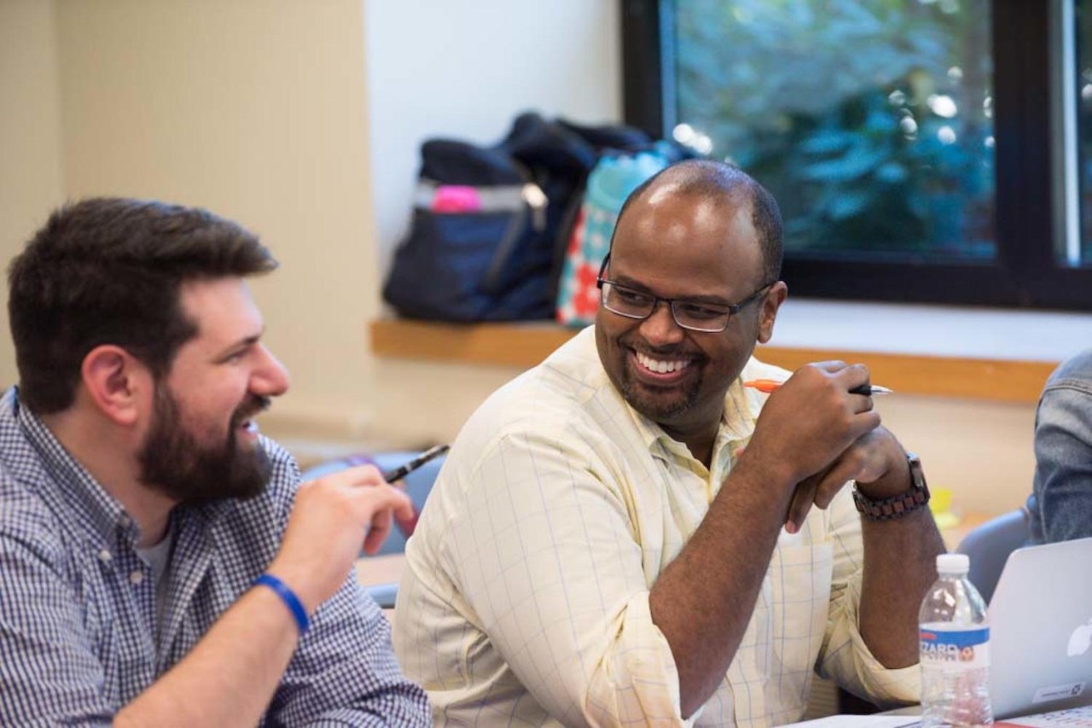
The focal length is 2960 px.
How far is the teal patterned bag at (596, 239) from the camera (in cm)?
457.8
